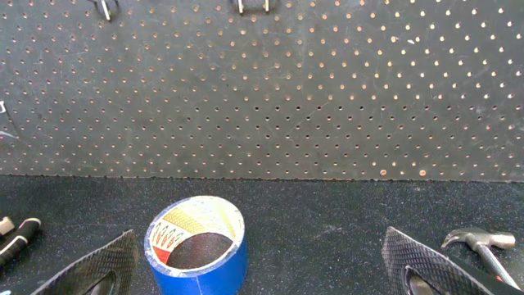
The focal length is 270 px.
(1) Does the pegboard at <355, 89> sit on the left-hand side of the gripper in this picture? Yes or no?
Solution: no
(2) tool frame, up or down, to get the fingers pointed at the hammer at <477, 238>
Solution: down
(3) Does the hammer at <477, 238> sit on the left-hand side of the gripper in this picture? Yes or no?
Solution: no
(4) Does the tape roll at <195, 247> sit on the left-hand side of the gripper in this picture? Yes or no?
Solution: yes
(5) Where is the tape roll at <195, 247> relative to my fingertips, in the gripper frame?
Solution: 2.8 inches to the left; 6.0 inches down; 5.0 inches forward
